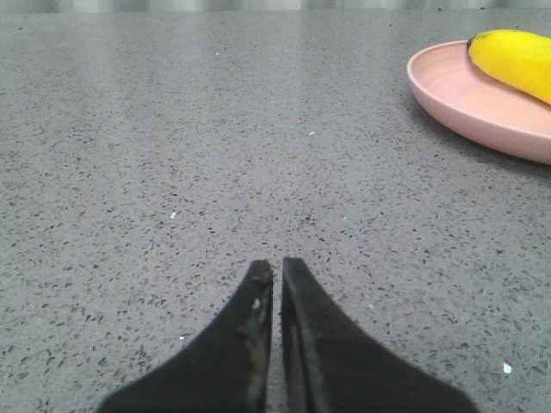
1. Distance of the banana @ (516, 60) from camera < 80 centimeters? Reply YES or NO.
YES
2. I want to know how far the plate @ (465, 98) is from the camera.
The camera is 32.9 centimeters from the plate @ (465, 98).
3. How far from the camera would you say the spot at (57, 70) is?
40.0 centimeters or so.
4. Depth-wise, the spot at (71, 111) or the spot at (300, 207): which comes first?
Going with the spot at (300, 207).
